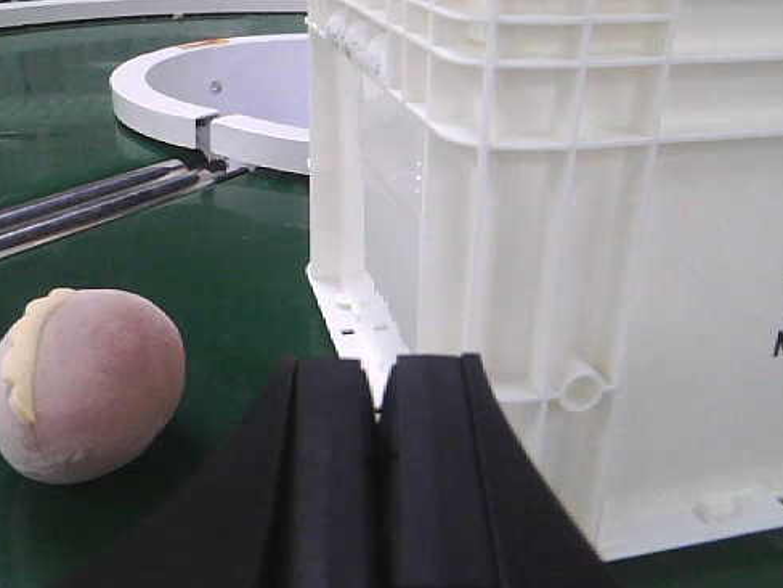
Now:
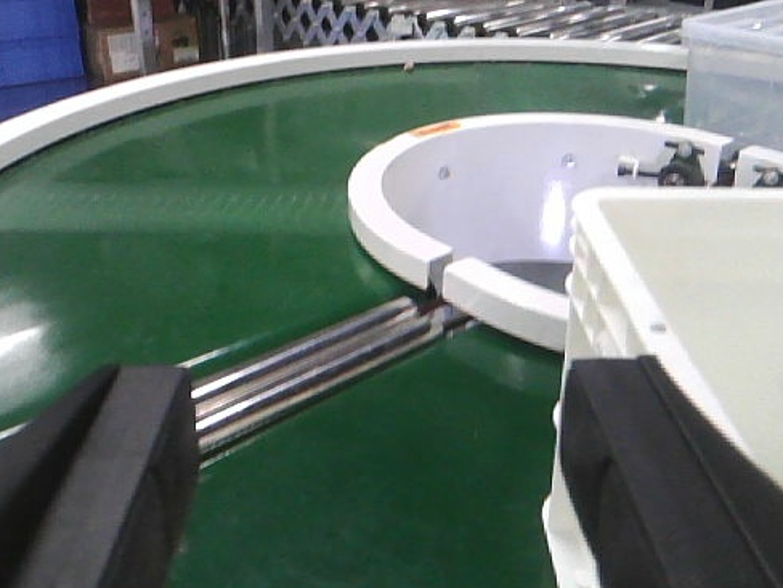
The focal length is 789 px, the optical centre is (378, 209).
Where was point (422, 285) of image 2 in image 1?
[191, 145]
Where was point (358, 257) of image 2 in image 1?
[124, 137]
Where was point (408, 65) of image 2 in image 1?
[177, 15]
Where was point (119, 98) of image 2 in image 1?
out of view
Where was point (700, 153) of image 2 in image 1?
hidden
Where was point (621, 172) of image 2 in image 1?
hidden
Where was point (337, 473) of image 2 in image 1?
[98, 275]
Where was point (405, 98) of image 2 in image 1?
[174, 37]
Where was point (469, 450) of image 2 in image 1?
[237, 248]
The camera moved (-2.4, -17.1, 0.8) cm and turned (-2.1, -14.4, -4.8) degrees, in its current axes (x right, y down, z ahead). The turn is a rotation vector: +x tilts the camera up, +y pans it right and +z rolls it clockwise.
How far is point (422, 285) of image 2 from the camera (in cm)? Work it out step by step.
In image 1: (191, 145)
Lens distortion: small
Without the rotation = (191, 145) rotated by (2.1, 14.4, 4.8) degrees = (399, 111)
Shift in y = 111 − 285 = -174 px
Pixels from centre = 111 − 209 = -98 px
Depth = (focal length × move down − pixels from centre × move ahead) / shift = (789 × (-17.1) − (-98) × 0.8) / (-174) = (-13491.9 − (-78.4)) / (-174) = -13413.5 / (-174) = 77.1 cm
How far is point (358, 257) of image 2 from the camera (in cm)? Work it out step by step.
In image 1: (124, 137)
Lens distortion: small
Without the rotation = (124, 137) rotated by (2.1, 14.4, 4.8) degrees = (337, 100)
Shift in y = 100 − 257 = -157 px
Pixels from centre = 100 − 209 = -109 px
Depth = (focal length × move down − pixels from centre × move ahead) / shift = (789 × (-17.1) − (-109) × 0.8) / (-157) = (-13491.9 − (-87.2)) / (-157) = -13404.7 / (-157) = 85.4 cm
